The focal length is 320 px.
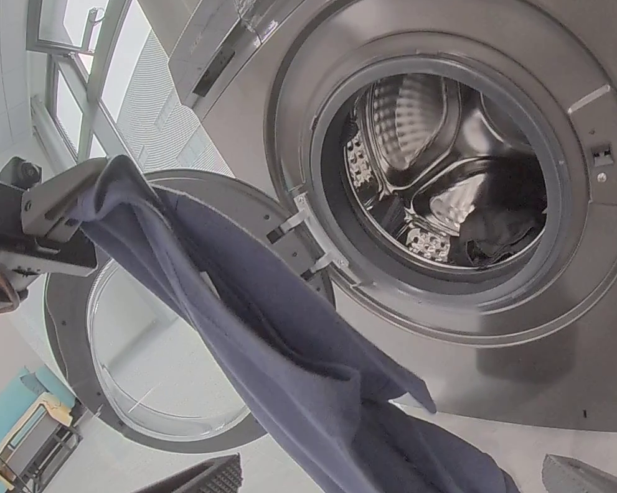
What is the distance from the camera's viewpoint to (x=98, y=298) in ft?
1.412

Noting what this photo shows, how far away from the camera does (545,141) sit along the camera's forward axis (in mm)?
229

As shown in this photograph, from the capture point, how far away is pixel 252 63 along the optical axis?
390 millimetres

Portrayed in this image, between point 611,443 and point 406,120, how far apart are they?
0.697m

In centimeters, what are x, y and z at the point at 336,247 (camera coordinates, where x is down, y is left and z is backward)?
(0.0, -4.3, -50.1)

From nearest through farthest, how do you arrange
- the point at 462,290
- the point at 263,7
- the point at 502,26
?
1. the point at 502,26
2. the point at 263,7
3. the point at 462,290

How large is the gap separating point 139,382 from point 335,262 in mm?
354

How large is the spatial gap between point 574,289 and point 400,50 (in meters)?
0.306

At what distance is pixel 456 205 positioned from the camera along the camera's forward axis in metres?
0.639

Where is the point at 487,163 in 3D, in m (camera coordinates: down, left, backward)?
(-0.167, -0.325, -0.542)

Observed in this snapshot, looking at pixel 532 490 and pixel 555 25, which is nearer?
pixel 555 25

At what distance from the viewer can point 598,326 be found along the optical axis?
0.262m

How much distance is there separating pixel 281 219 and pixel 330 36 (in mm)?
246

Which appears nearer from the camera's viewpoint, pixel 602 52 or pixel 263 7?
pixel 602 52

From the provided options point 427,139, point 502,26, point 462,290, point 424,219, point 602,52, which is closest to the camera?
point 602,52

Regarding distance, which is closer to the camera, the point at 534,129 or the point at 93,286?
the point at 534,129

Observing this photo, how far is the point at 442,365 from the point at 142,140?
2446mm

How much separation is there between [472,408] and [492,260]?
1.004 ft

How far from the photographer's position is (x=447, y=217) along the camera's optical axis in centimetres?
66.1

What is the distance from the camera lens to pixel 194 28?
417mm

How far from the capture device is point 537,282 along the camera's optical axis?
299mm

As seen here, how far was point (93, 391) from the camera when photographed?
445 mm

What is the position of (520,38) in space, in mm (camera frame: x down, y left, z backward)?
(-177, -158, -204)
